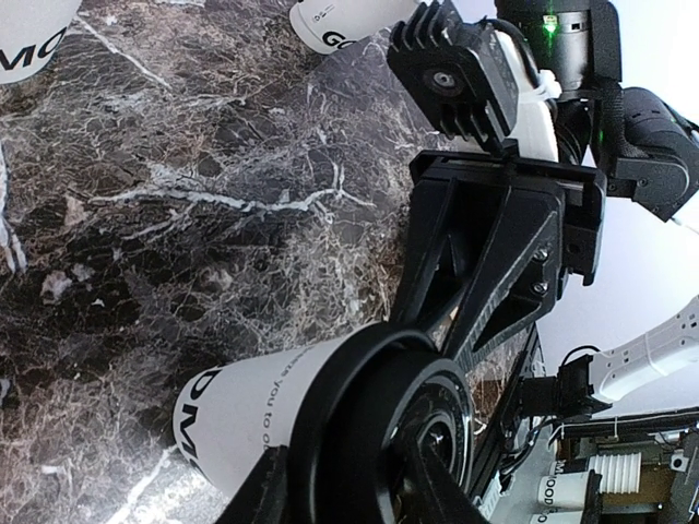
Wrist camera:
[request] Now find how far the spot at (x=218, y=21) is from the spot at (x=176, y=323). (in cm) Reply in plain English.
[reply] The distance is about 21.7 centimeters.
[request] What is the direct line distance between the spot at (x=400, y=399) and the spot at (x=119, y=451), in cm? Reply in plain English.
[reply] About 13.7 centimeters apart.
[request] Is the spot at (x=400, y=399) nearer than 20 centimeters to the camera or not?
[reply] yes
